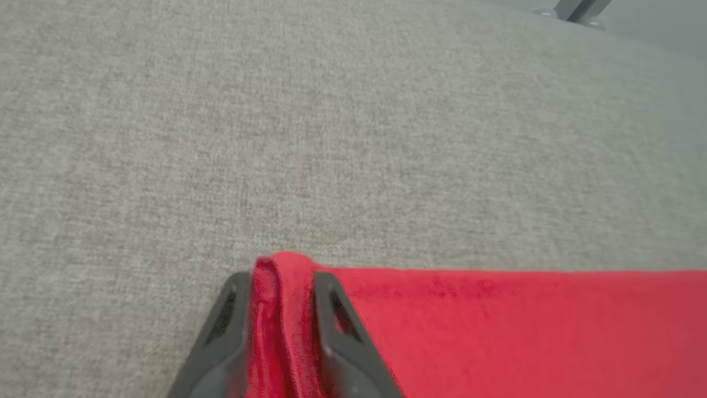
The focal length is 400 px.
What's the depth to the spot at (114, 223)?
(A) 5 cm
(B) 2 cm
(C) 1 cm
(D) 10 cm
(D) 10 cm
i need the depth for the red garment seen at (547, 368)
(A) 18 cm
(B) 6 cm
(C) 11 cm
(C) 11 cm
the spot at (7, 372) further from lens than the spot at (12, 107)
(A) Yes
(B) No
(B) No
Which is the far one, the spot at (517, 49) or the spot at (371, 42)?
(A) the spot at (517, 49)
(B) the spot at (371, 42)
(A) the spot at (517, 49)
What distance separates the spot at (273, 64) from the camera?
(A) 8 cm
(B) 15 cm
(B) 15 cm
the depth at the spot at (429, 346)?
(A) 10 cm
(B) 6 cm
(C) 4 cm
(A) 10 cm
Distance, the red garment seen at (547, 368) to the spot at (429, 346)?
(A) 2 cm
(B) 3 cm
(B) 3 cm
